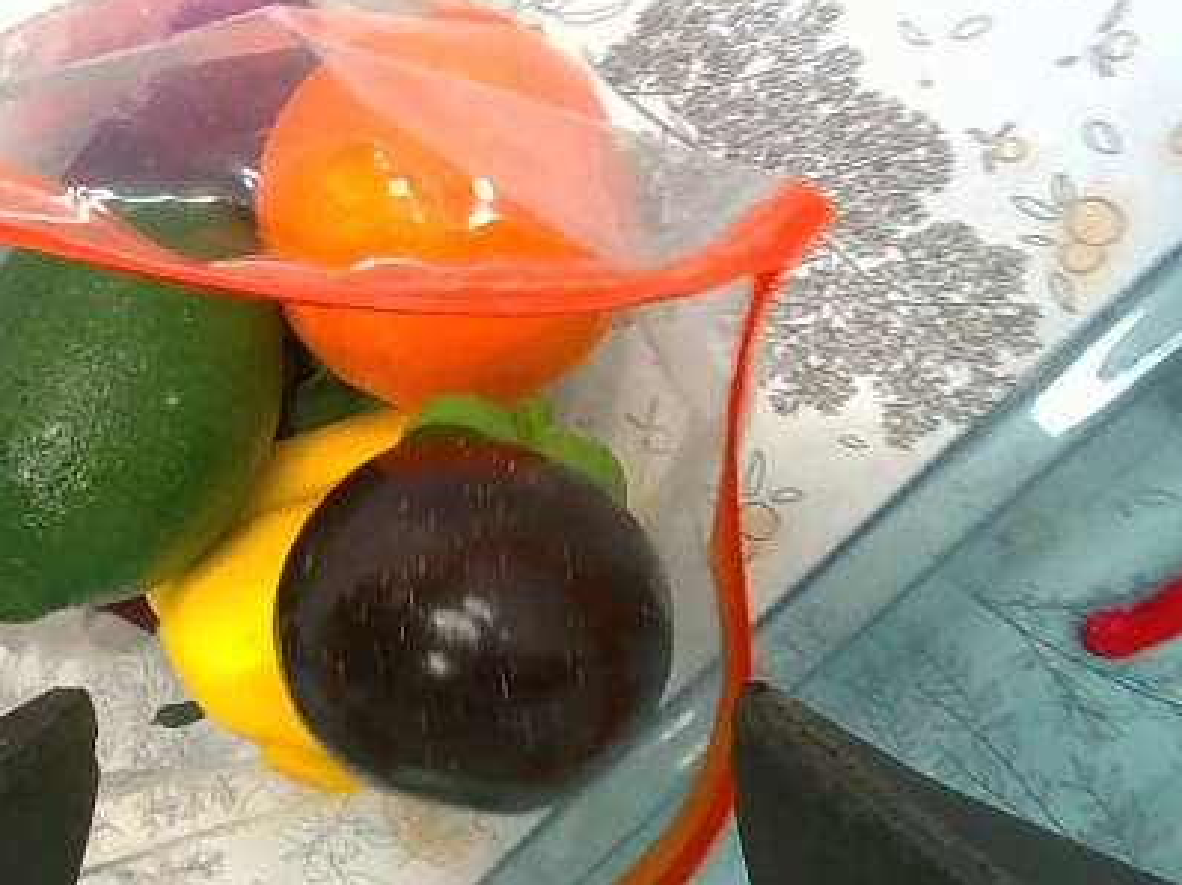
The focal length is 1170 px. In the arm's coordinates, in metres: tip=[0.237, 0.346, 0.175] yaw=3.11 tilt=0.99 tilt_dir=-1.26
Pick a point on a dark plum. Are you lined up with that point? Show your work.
Dark plum: pixel (470, 598)
Going straight down, the gripper lands at: (490, 704)
Error right in the image ≈ -0.002 m
Error up in the image ≈ 0.015 m
Image right, in the arm's axes = (cos(yaw), sin(yaw)) = (cos(3.11), sin(3.11)) = (-1.000, 0.032)
Image up, in the arm's axes = (-sin(yaw), cos(yaw)) = (-0.032, -1.000)
Move = error right × image right + error up × image up = -0.002 × (-1.000, 0.032) + 0.015 × (-0.032, -1.000) = (0.002, -0.015) m
New position = tip + move = (0.237, 0.346) + (0.002, -0.015) = (0.239, 0.331) m
Distance to move = √(0.002² + (-0.015)²) = 0.015 m
Lined up (within 0.02 m)? 0.015 < 0.02, so yes
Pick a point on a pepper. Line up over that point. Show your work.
Pepper: pixel (215, 607)
Going straight down, the gripper lands at: (490, 704)
Error right in the image ≈ -0.066 m
Error up in the image ≈ 0.014 m
Image right, in the arm's axes = (cos(yaw), sin(yaw)) = (cos(3.11), sin(3.11)) = (-1.000, 0.032)
Image up, in the arm's axes = (-sin(yaw), cos(yaw)) = (-0.032, -1.000)
Move = error right × image right + error up × image up = -0.066 × (-1.000, 0.032) + 0.014 × (-0.032, -1.000) = (0.066, -0.016) m
New position = tip + move = (0.237, 0.346) + (0.066, -0.016) = (0.303, 0.330) m
Distance to move = √(0.066² + (-0.016)²) = 0.068 m
Lined up to begin with (within 0.02 m)? 0.068 ≥ 0.02, so no
